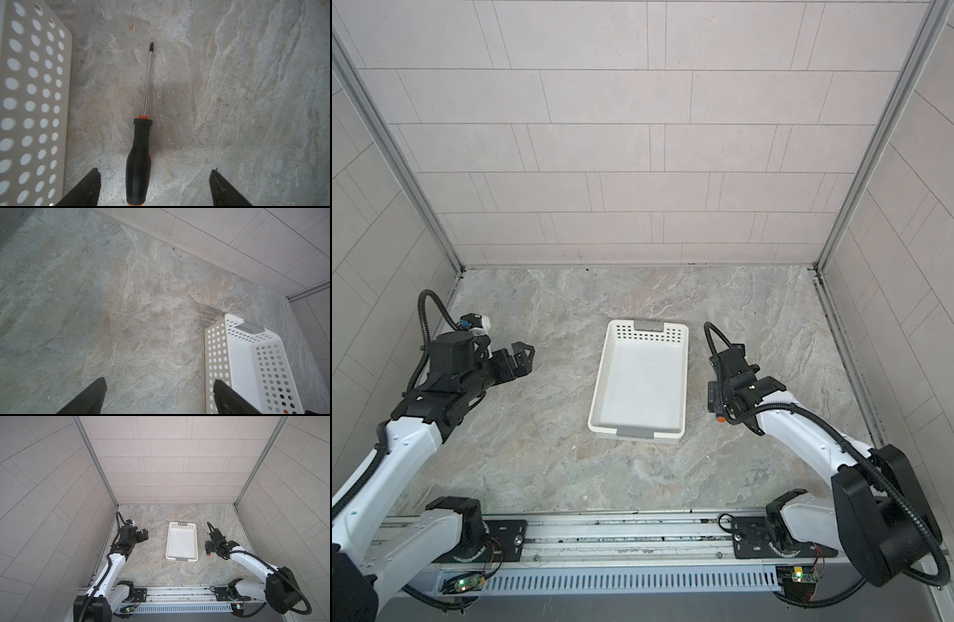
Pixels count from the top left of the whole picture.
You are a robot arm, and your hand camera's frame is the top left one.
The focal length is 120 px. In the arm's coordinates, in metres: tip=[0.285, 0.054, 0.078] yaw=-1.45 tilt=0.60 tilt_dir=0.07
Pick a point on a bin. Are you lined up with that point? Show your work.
Bin: pixel (26, 106)
Going straight down, the gripper lands at: (160, 152)
Gap right in the image ≈ -0.121 m
Gap up in the image ≈ 0.050 m
Image right, in the arm's axes = (cos(yaw), sin(yaw)) = (cos(-1.45), sin(-1.45)) = (0.121, -0.993)
Image up, in the arm's axes = (-sin(yaw), cos(yaw)) = (0.993, 0.121)
Move = gap right × image right + gap up × image up = -0.121 × (0.121, -0.993) + 0.050 × (0.993, 0.121) = (0.035, 0.126) m
Target = tip + move = (0.285, 0.054) + (0.035, 0.126) = (0.320, 0.180) m
Length of the move = √(0.035² + 0.126²) = 0.131 m
Lined up (within 0.02 m)? 0.131 ≥ 0.02, so no
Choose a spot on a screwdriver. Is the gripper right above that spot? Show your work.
Screwdriver: pixel (139, 169)
Going straight down, the gripper lands at: (160, 152)
Gap right in the image ≈ -0.025 m
Gap up in the image ≈ -0.012 m
Image right, in the arm's axes = (cos(yaw), sin(yaw)) = (cos(-1.45), sin(-1.45)) = (0.121, -0.993)
Image up, in the arm's axes = (-sin(yaw), cos(yaw)) = (0.993, 0.121)
Move = gap right × image right + gap up × image up = -0.025 × (0.121, -0.993) + (-0.012) × (0.993, 0.121) = (-0.015, 0.023) m
Target = tip + move = (0.285, 0.054) + (-0.015, 0.023) = (0.270, 0.077) m
Length of the move = √((-0.015)² + 0.023²) = 0.027 m
Lined up (within 0.02 m)? 0.027 ≥ 0.02, so no
